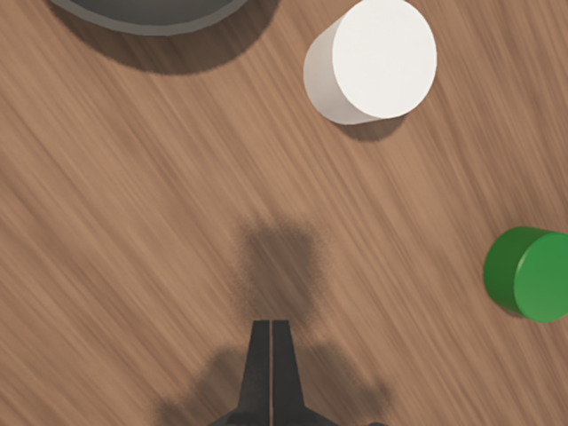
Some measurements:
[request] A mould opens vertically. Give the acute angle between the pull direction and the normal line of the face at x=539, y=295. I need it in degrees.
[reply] 0
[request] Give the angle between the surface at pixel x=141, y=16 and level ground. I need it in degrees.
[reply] 48
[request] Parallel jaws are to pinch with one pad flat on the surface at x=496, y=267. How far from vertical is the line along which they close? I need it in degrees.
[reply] 90
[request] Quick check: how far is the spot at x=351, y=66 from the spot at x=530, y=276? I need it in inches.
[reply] 5
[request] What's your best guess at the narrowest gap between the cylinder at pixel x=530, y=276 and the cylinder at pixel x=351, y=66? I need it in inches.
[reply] 4
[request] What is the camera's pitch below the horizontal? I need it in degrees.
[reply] 72
